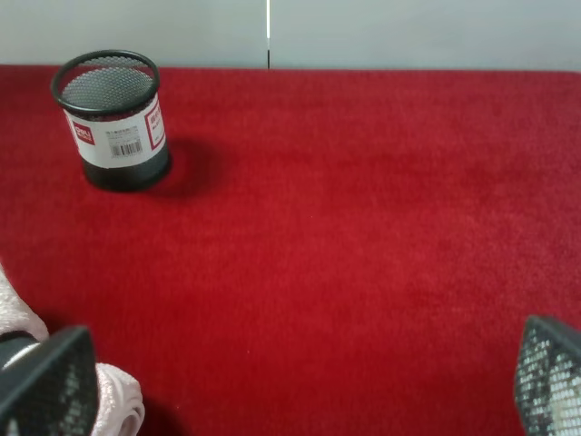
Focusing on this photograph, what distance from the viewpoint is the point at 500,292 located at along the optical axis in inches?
18.22

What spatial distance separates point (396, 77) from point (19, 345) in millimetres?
498

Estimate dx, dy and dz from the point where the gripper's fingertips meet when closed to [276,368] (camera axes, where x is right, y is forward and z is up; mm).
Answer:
(-14, 289, -81)

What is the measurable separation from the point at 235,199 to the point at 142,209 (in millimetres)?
85

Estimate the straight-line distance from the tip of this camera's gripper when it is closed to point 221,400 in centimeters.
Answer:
29.3

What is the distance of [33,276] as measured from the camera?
45.4 centimetres

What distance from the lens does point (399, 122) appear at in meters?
0.608

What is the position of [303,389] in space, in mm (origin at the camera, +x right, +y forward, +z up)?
(8, 399, -123)

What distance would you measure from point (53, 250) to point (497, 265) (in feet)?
1.245

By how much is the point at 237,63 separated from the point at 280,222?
26.8 cm

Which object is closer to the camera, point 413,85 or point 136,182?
point 136,182

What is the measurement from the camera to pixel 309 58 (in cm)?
67.3

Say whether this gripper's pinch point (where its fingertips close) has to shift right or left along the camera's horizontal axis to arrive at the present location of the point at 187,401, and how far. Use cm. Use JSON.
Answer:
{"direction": "left", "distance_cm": 7.6}

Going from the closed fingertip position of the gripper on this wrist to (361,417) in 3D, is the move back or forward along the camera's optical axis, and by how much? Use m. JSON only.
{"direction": "forward", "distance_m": 0.267}

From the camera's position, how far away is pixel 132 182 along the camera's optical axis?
0.514 m

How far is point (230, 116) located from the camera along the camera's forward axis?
1.974 ft

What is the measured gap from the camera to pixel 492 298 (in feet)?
1.504

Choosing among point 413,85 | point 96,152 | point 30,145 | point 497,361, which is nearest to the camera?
point 497,361

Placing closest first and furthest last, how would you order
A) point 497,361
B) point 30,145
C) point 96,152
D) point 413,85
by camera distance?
1. point 497,361
2. point 96,152
3. point 30,145
4. point 413,85

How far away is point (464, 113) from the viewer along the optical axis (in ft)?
2.041

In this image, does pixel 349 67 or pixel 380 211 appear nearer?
pixel 380 211

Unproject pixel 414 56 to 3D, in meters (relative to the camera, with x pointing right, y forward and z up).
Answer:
(0.149, 0.680, 0.198)

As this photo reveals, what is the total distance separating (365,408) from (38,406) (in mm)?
323

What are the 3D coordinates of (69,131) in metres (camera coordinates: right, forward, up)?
(-0.229, 0.574, 0.090)

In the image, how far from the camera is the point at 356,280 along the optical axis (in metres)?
0.465

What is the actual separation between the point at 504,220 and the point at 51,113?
0.473 meters

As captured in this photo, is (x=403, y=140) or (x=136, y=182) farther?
(x=403, y=140)
